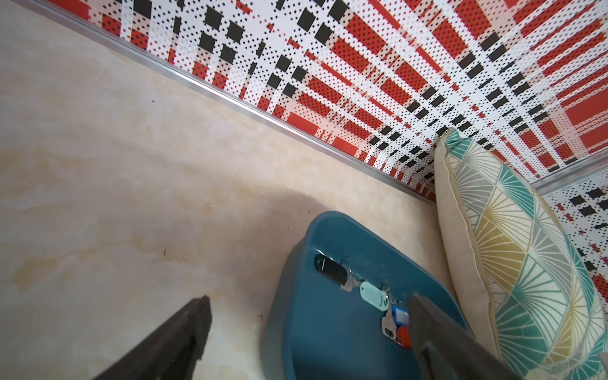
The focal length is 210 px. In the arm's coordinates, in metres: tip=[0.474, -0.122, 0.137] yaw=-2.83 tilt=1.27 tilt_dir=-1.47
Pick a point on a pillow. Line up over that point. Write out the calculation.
Pillow: pixel (526, 294)
Going straight down, the gripper lands at: (221, 346)
Offset right in the image ≈ 0.365 m
Offset up in the image ≈ 0.065 m
Image right, in the arm's axes = (cos(yaw), sin(yaw)) = (cos(-2.83), sin(-2.83)) = (-0.952, -0.307)
Image up, in the arm's axes = (-sin(yaw), cos(yaw)) = (0.307, -0.952)
Move = offset right · image right + offset up · image up = 0.365 · (-0.952, -0.307) + 0.065 · (0.307, -0.952) = (-0.328, -0.174) m
Goal = tip + move = (0.474, -0.122) + (-0.328, -0.174) = (0.146, -0.296) m
Distance to move = √((-0.328)² + (-0.174)²) = 0.371 m
Lined up already (within 0.02 m)? 0.371 ≥ 0.02, so no
